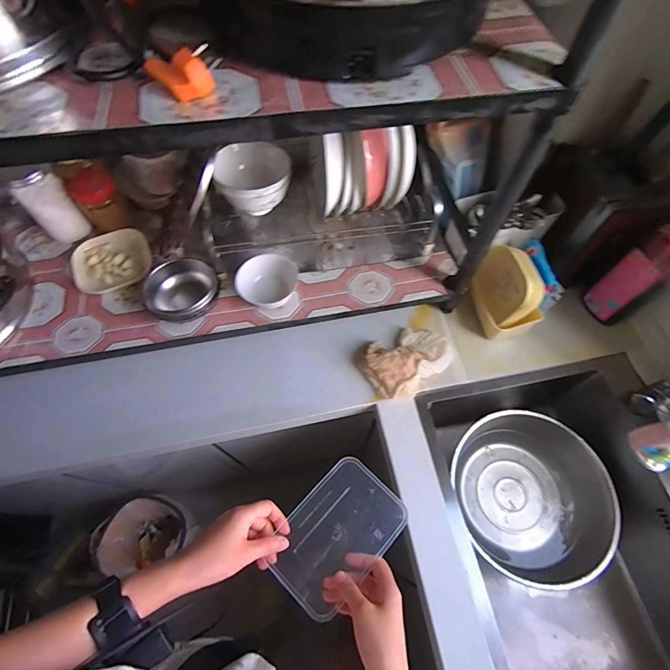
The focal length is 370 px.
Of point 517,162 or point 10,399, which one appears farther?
point 10,399

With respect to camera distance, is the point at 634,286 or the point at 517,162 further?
the point at 634,286

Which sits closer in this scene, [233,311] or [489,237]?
[489,237]

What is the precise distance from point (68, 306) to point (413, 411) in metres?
0.66

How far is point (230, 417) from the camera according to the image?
67.6 centimetres

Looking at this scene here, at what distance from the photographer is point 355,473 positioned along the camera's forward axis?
1.654 feet

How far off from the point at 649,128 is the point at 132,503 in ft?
4.88

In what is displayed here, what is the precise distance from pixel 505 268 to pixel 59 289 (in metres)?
0.84

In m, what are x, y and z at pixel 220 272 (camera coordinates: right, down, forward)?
(-0.214, -0.115, 0.704)

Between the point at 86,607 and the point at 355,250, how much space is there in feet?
2.17

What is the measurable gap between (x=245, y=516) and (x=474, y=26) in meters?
0.59

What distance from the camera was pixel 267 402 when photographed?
67.5 cm

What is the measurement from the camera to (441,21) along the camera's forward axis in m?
0.35

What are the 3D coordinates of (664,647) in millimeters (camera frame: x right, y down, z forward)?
(627, 596, 693)

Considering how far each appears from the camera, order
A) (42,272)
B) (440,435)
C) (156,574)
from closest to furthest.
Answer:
(156,574) < (42,272) < (440,435)

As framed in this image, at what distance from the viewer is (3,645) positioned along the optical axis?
0.31 meters

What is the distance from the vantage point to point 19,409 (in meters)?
0.79

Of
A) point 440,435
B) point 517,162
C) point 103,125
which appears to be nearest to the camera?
point 103,125

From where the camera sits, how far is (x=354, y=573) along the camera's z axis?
460mm

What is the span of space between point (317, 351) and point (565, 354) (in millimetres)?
508

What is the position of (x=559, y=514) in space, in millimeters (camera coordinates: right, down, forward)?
(472, 379, 774)

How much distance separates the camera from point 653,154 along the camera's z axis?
59.8 centimetres

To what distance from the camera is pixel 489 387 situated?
0.72 meters
